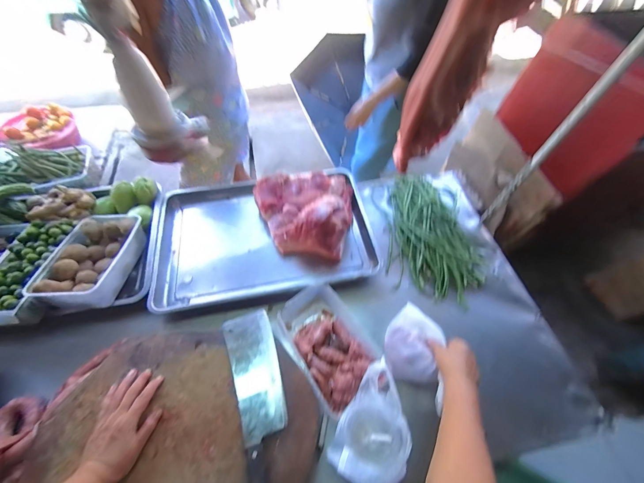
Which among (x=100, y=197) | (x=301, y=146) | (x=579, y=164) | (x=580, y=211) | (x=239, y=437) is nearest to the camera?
(x=239, y=437)

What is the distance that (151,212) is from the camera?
2.552 feet

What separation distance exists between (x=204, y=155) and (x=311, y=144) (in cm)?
118.6

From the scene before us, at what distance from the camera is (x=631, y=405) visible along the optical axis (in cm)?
119.0

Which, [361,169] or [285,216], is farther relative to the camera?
[361,169]

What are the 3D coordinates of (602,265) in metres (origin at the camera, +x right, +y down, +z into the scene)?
(1.434, 0.121, 1.394)

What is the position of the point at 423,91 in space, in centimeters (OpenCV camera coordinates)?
(14.6, -21.6, 39.1)

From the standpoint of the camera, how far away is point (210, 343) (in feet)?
1.825

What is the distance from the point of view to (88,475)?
1.299ft

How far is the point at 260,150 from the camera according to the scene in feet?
7.333

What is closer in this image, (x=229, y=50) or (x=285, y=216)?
(x=285, y=216)

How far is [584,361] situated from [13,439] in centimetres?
208.1

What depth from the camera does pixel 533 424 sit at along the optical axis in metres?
0.573

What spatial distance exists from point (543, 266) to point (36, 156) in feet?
7.850

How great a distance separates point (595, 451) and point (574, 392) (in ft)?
3.277

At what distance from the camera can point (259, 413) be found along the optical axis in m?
0.495

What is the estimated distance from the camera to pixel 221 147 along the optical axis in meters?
1.088

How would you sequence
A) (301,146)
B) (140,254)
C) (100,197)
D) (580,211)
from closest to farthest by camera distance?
(140,254)
(100,197)
(580,211)
(301,146)

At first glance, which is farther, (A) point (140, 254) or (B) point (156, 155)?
(A) point (140, 254)

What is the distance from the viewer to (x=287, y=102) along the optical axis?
2354 mm

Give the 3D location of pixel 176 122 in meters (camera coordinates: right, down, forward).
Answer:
(-0.213, -0.174, 0.397)

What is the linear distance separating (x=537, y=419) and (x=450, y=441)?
0.367 m

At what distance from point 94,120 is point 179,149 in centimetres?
109.3
